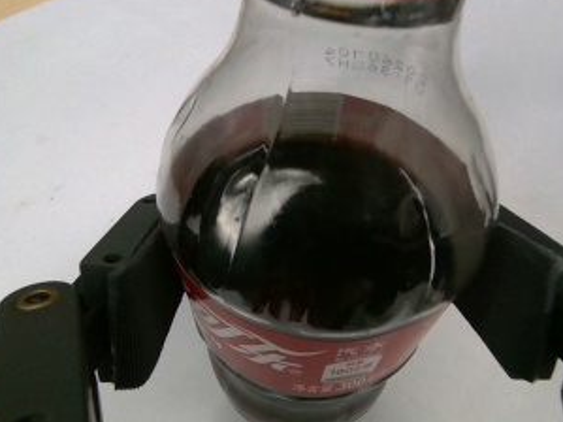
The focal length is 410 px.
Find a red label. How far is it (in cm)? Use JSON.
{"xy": [302, 368], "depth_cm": 8.0}
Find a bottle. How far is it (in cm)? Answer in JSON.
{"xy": [326, 202], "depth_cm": 6.6}
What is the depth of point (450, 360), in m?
0.181
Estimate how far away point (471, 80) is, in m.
0.298
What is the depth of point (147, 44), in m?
0.311
